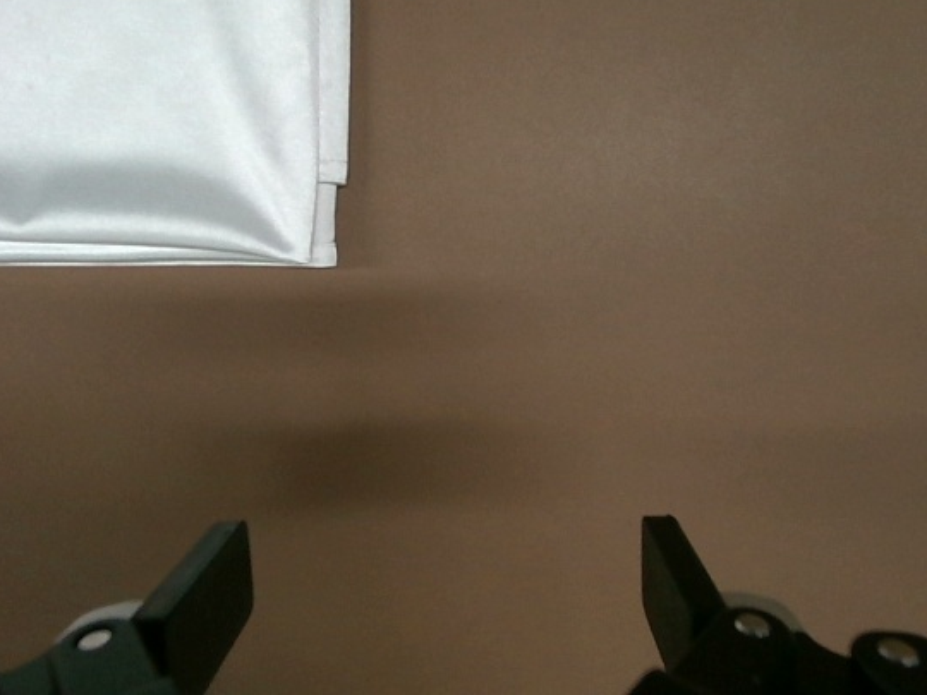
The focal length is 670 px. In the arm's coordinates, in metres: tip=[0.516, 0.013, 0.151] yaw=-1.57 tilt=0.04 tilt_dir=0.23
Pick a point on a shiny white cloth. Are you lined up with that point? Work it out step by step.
Shiny white cloth: pixel (146, 24)
Going straight down, the gripper lands at: (468, 385)
Gap right in the picture ≈ -0.143 m
Gap up in the picture ≈ 0.169 m
Picture right, in the arm's axes = (cos(yaw), sin(yaw)) = (cos(-1.57), sin(-1.57)) = (0.001, -1.000)
Picture up, in the arm's axes = (-sin(yaw), cos(yaw)) = (1.000, 0.001)
Move = gap right × picture right + gap up × picture up = -0.143 × (0.001, -1.000) + 0.169 × (1.000, 0.001) = (0.169, 0.143) m
New position = tip + move = (0.516, 0.013) + (0.169, 0.143) = (0.685, 0.156) m
Distance to move = √(0.169² + 0.143²) = 0.221 m
Lined up (within 0.02 m)? 0.221 ≥ 0.02, so no
